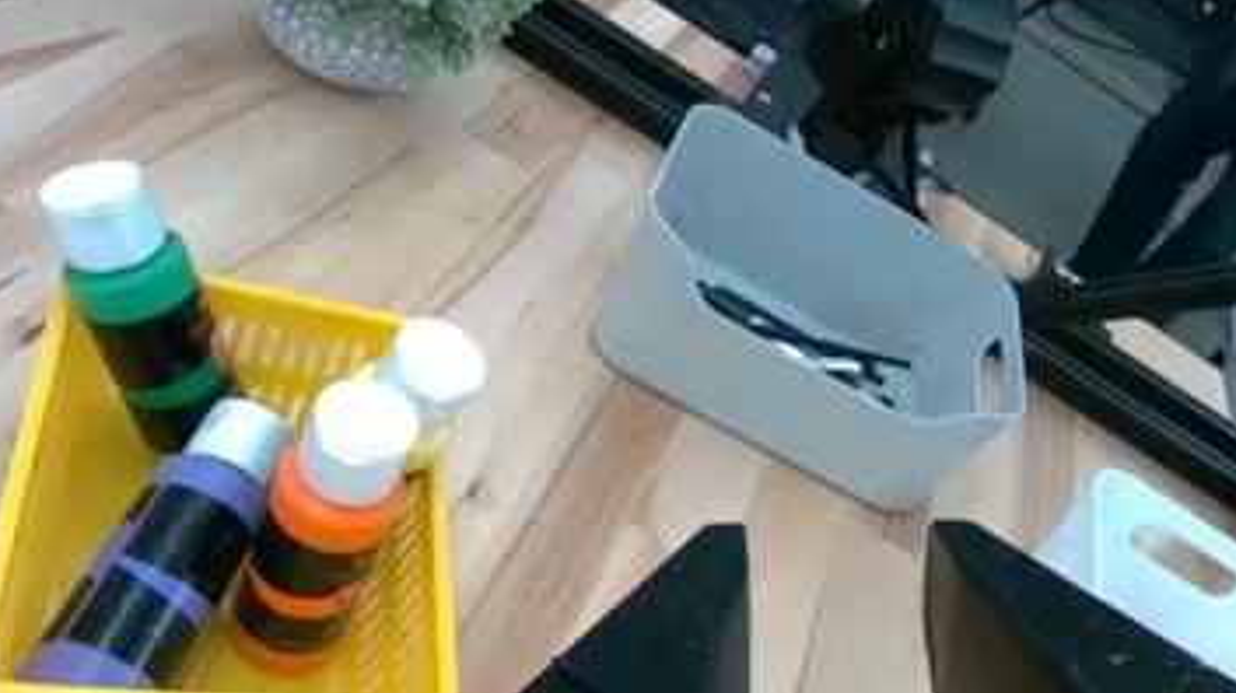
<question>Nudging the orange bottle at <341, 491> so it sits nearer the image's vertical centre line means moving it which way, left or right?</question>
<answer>Right</answer>
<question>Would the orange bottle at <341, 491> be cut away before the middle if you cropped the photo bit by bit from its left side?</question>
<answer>Yes</answer>
